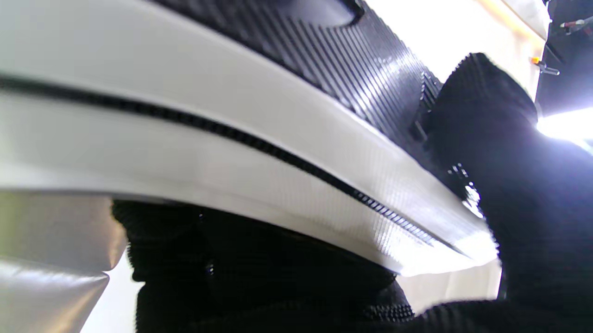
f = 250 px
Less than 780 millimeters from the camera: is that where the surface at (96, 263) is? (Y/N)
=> Y
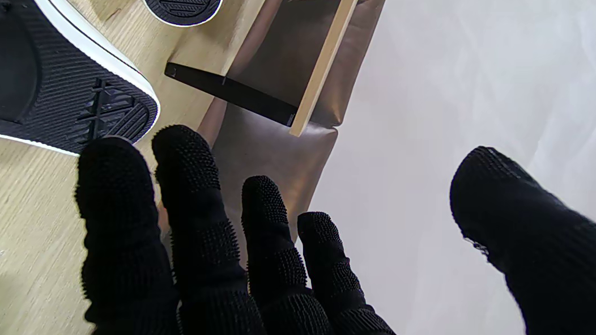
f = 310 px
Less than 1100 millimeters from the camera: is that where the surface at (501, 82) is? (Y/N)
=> Y
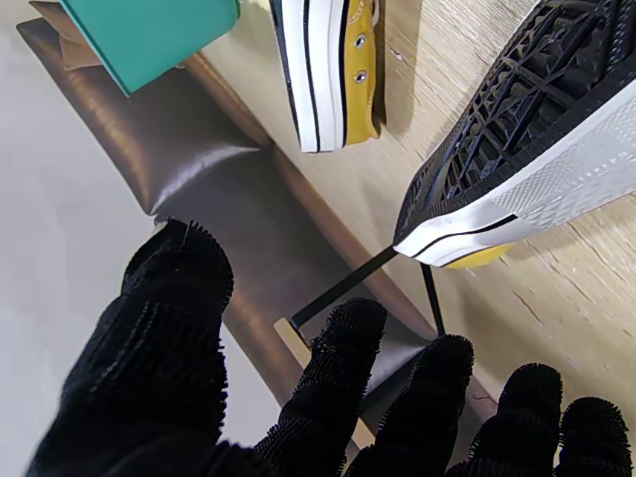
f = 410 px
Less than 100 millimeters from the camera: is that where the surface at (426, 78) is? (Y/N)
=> N
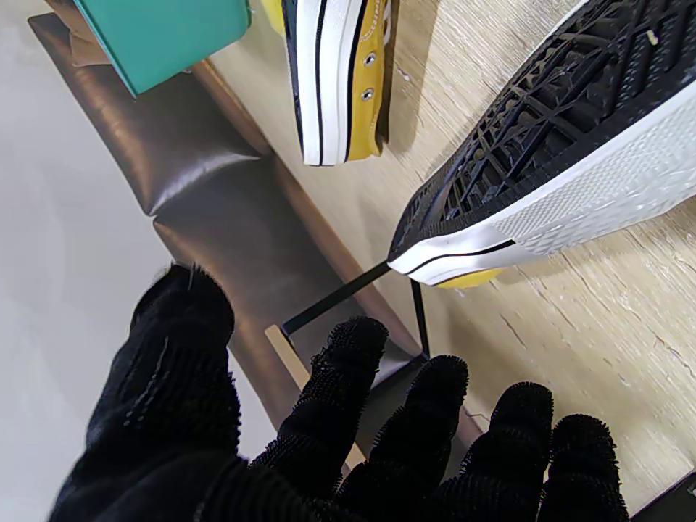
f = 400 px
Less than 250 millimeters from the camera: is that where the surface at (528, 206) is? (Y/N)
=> Y
